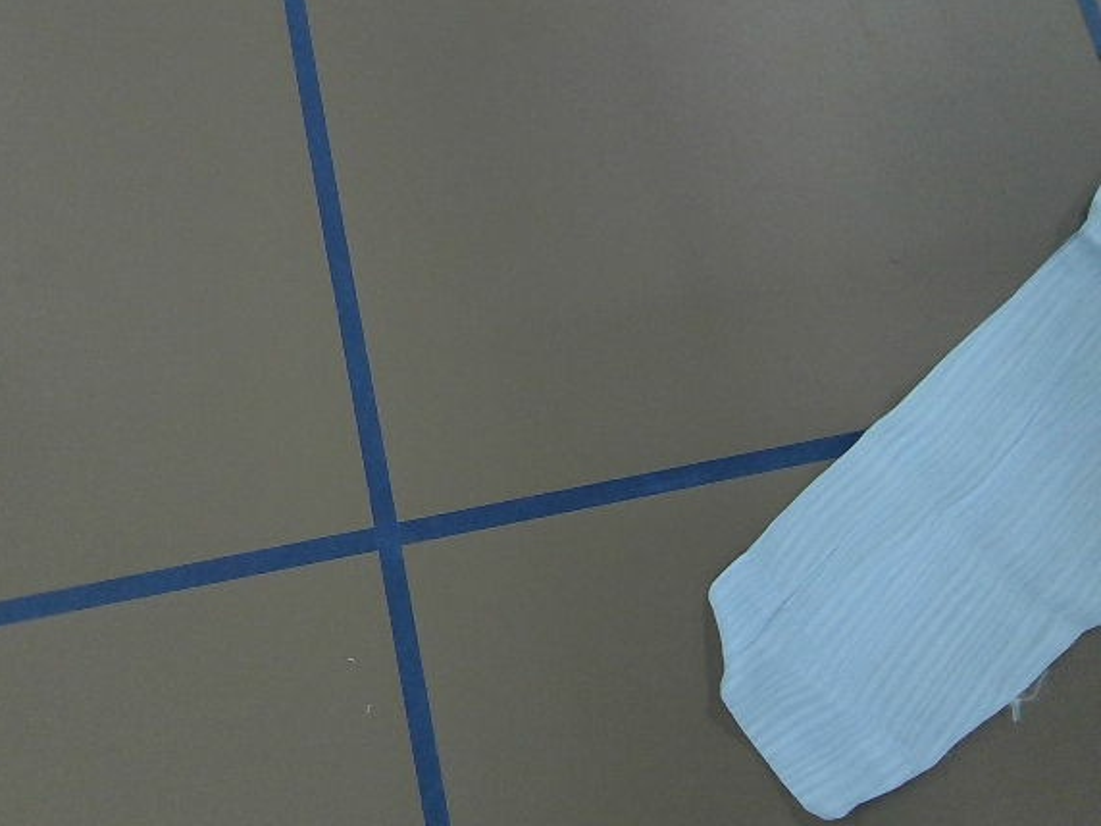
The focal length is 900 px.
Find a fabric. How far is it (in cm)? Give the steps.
Pixel: (928, 576)
Edge pixels: (876, 424), (1084, 630)
Span in the image = sqrt((1084 - 876)^2 + (630 - 424)^2) = 293 px
Physical span: about 12.4 cm
Distance from the camera = focal length * physical span / span in the image = 900 * 12.4 / 293 = 38.1 cm
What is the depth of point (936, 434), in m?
0.403
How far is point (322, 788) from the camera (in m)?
0.362
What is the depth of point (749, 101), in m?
0.436
